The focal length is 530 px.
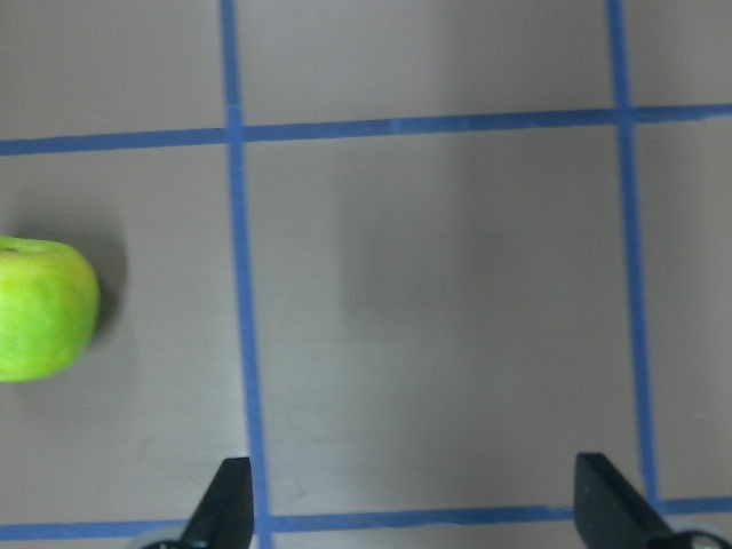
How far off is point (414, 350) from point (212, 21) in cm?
23.8

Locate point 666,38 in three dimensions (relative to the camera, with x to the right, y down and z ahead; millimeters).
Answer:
(183, -147, 325)

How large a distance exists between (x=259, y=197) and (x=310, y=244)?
0.043 m

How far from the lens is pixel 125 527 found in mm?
327

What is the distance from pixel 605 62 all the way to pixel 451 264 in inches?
6.15

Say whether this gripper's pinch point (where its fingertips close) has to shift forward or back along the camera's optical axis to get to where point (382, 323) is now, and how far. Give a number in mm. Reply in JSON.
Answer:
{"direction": "forward", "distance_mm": 166}

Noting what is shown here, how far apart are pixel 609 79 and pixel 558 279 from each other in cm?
12.7

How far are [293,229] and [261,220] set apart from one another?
20 mm

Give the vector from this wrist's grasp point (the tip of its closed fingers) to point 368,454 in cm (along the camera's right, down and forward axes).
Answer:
(-1.3, 5.2, 16.6)

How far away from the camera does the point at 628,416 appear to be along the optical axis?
0.325 metres

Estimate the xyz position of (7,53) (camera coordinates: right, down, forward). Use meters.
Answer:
(-0.224, -0.139, 0.327)

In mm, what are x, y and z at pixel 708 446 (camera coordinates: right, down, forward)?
(208, 104, 324)

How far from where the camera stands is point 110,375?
328 millimetres

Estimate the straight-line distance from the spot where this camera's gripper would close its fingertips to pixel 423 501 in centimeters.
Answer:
18.6

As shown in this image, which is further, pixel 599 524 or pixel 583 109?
pixel 583 109

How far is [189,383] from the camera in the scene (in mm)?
327

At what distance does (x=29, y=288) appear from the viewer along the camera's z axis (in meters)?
0.268

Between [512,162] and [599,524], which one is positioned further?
[512,162]

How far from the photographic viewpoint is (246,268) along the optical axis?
0.327m

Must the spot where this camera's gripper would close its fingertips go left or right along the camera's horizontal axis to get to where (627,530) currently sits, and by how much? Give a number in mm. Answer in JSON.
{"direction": "right", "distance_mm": 43}

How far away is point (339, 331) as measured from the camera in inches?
12.86

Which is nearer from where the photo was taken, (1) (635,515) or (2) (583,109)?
(1) (635,515)

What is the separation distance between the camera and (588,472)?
13.5cm

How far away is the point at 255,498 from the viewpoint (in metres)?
0.327
